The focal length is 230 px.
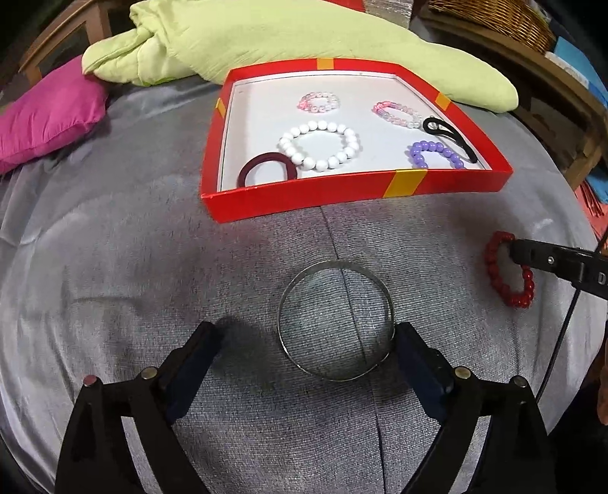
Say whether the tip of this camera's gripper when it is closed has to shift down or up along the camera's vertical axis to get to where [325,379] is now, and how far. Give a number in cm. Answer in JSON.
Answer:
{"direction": "down", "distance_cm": 2.3}

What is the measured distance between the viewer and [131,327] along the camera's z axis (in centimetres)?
10.9

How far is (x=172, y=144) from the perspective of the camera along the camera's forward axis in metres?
0.199

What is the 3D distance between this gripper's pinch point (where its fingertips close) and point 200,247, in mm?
79

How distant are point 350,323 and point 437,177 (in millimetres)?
120

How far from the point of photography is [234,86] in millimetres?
250

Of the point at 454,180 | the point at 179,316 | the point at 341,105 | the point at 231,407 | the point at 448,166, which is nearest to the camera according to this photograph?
the point at 231,407

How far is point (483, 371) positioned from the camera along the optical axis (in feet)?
0.319

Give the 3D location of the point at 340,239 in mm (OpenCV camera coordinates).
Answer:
(22, -13, 140)

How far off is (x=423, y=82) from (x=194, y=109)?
1.053 ft

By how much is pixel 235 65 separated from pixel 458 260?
0.362m

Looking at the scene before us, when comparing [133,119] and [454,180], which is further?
[133,119]

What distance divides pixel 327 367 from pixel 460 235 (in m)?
0.129

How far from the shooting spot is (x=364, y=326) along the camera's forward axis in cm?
11.4

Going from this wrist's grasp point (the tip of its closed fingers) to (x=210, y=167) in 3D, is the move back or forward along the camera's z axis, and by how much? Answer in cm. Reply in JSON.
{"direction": "forward", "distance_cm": 2.2}

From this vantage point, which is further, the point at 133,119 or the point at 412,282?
the point at 133,119

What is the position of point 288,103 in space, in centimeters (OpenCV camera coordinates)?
(-1.8, -17.9, 22.1)

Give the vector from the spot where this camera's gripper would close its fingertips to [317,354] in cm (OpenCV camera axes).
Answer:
(0.7, 1.1, -2.2)

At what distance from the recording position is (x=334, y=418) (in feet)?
0.307

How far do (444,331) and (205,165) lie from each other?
18.6 cm

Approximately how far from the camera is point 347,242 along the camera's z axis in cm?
13.9

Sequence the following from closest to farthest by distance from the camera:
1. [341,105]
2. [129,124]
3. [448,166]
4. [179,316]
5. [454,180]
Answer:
[179,316]
[454,180]
[448,166]
[341,105]
[129,124]

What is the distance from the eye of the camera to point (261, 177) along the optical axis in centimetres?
16.6

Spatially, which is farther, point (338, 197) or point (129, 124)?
point (129, 124)

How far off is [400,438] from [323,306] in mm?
85

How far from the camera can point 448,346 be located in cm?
10.6

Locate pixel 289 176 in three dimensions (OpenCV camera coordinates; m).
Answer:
(-0.010, -0.061, 0.162)
